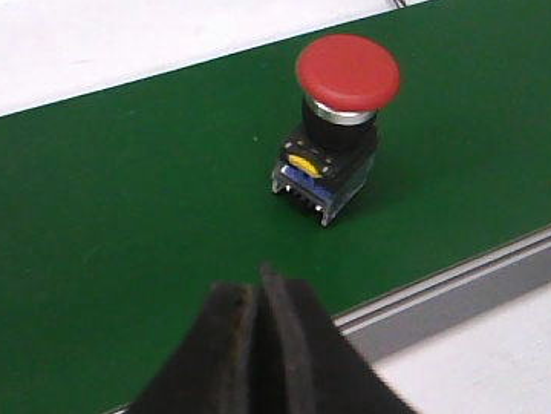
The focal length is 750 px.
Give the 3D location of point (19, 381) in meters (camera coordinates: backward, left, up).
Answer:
(-0.265, 0.089, -0.060)

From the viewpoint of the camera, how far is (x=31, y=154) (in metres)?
0.323

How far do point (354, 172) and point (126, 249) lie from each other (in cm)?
9.6

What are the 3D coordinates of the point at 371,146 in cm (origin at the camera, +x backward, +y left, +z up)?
(-29.8, -3.8, 2.4)

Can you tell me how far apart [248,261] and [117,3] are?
25.8 cm

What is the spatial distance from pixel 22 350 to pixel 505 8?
30.9cm

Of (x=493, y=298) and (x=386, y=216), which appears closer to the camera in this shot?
(x=386, y=216)

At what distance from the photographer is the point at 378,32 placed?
39.3 cm

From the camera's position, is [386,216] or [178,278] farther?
[386,216]

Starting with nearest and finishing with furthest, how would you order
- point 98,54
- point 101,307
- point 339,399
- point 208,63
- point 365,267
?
1. point 339,399
2. point 101,307
3. point 365,267
4. point 208,63
5. point 98,54

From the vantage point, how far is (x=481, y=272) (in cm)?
32.9

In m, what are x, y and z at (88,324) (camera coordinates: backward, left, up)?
(-0.280, 0.070, -0.043)

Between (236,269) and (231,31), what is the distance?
230mm

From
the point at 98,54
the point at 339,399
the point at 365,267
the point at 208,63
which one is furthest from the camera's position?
the point at 98,54

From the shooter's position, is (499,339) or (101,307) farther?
(499,339)

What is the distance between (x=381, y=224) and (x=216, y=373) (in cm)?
24.1

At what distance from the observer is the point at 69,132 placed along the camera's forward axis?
332 millimetres

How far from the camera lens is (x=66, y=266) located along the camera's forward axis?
29.3cm

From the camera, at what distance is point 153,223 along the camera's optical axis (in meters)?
0.309

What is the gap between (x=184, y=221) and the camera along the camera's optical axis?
311 millimetres

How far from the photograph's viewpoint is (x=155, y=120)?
341mm

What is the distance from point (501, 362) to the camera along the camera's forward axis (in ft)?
1.208

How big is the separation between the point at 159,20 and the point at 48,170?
196mm
